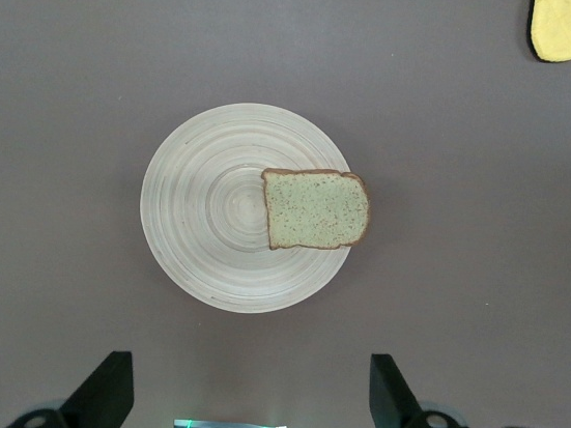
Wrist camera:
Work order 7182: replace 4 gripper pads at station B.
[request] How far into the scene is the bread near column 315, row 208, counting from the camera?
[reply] Around 54 centimetres.
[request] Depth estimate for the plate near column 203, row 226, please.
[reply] Around 58 centimetres.
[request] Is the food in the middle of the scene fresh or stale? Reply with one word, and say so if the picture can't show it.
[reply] Unknown
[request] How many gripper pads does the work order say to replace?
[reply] The work order says to replace 4 gripper pads.
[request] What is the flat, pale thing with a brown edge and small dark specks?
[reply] A slice of bread
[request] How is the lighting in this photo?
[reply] The lighting is soft and fairly even, with only faint shadows.
